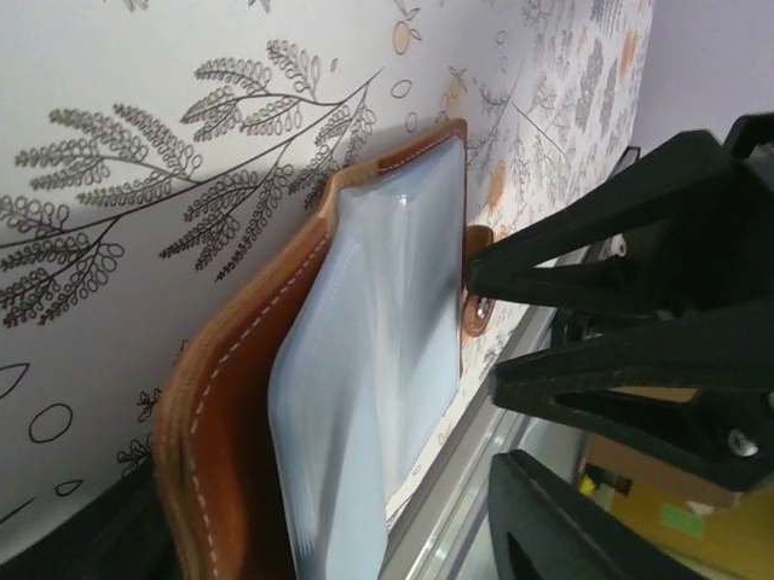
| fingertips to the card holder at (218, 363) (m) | 0.041 |
